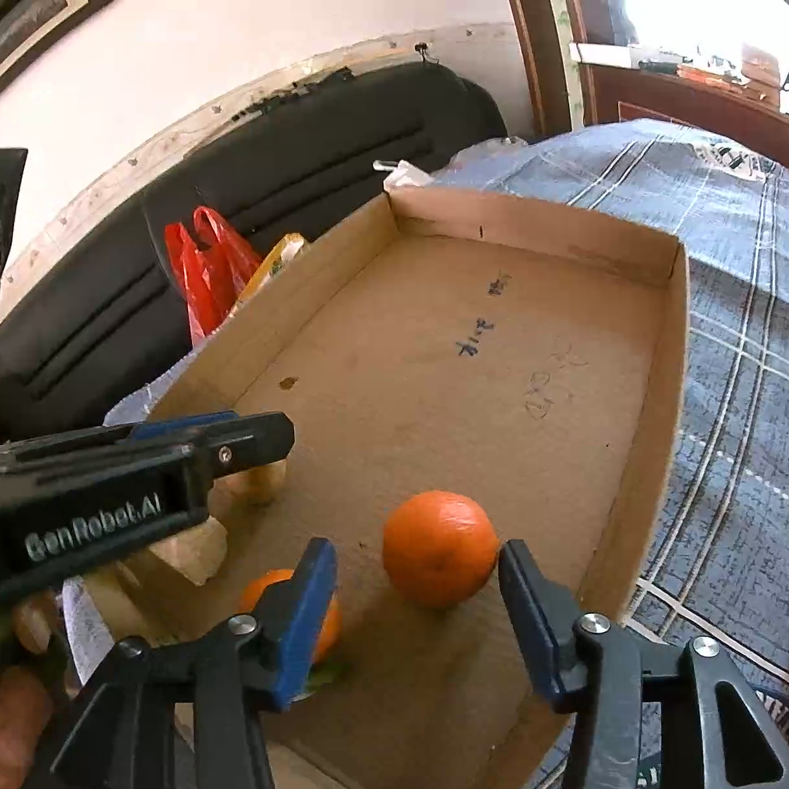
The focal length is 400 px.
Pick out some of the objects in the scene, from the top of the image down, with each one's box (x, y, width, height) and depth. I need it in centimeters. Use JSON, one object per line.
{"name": "red plastic bag", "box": [165, 206, 96, 141], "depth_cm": 78.6}
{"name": "yellow package", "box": [229, 233, 79, 84], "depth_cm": 78.3}

